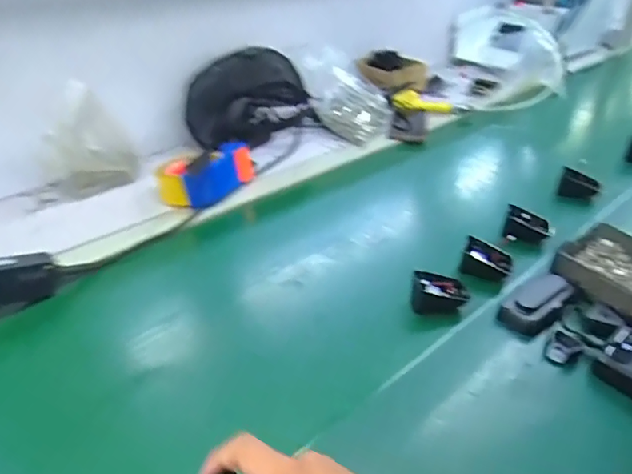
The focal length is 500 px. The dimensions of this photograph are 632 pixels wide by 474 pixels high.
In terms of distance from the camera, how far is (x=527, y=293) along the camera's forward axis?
1.910 ft

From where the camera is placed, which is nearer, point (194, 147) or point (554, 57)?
point (194, 147)

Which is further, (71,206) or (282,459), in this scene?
(71,206)

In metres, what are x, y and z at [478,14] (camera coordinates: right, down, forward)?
(0.479, -0.656, 1.463)

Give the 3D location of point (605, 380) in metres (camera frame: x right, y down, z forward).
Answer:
(0.294, 0.146, 0.504)

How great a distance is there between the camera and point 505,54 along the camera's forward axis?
140.6 cm

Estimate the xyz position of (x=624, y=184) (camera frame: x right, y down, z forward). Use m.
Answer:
(0.542, -0.092, 0.873)

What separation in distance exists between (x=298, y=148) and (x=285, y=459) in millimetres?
739

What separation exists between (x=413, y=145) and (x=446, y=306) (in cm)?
52.5

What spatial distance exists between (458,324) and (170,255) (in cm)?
52.3

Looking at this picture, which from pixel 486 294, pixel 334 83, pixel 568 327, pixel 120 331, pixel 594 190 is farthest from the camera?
pixel 334 83

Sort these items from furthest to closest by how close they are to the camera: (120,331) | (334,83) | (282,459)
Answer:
(334,83) → (120,331) → (282,459)

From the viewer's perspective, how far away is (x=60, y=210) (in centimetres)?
86.8

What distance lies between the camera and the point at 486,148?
114.8 cm

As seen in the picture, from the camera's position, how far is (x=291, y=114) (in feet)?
3.469

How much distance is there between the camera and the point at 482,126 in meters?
1.137

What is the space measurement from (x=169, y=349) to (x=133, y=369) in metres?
0.074

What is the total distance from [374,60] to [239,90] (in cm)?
39.3

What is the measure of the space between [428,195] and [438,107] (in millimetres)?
227

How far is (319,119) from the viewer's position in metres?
1.110

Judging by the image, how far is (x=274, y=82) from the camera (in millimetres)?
1025

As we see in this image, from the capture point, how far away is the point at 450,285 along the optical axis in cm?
60.2

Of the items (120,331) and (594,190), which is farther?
(120,331)
